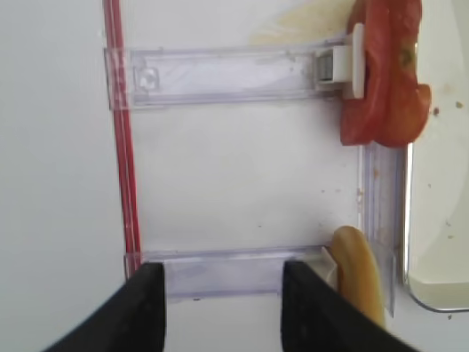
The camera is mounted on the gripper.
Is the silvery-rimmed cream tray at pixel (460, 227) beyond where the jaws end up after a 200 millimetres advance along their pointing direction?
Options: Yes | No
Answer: No
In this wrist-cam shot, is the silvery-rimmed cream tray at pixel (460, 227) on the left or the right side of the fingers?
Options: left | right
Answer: right
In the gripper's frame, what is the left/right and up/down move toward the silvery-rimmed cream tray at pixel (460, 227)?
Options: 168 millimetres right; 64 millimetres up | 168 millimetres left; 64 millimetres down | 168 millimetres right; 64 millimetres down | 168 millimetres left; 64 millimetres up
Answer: 168 millimetres right; 64 millimetres down
